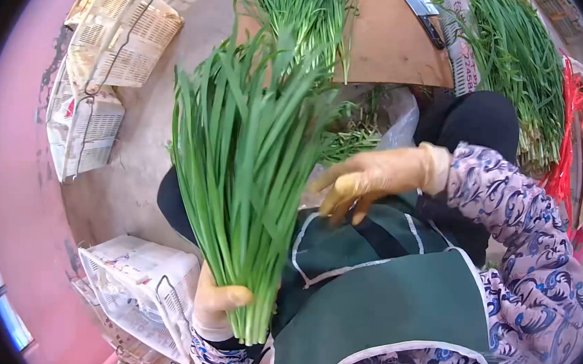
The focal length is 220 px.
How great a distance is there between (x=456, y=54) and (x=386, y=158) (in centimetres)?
48.4

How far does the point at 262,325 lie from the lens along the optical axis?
18.3cm

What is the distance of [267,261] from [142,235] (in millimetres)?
1034

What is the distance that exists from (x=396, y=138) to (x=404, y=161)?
317 millimetres

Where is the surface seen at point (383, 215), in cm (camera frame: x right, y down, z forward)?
(14.8, 5.4, 32.3)

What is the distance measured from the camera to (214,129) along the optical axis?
8.23 inches

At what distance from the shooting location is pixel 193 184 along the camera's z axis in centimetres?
20.6

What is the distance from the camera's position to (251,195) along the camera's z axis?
0.189 meters

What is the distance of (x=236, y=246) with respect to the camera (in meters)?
0.189

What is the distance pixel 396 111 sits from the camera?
566 mm

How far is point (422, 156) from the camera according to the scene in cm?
20.3

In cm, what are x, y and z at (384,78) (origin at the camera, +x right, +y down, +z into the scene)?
(22.0, -25.2, 43.8)

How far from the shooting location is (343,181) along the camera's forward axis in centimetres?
19.4

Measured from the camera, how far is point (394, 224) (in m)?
0.301

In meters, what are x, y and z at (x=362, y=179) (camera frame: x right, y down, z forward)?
(0.068, -0.002, 0.200)
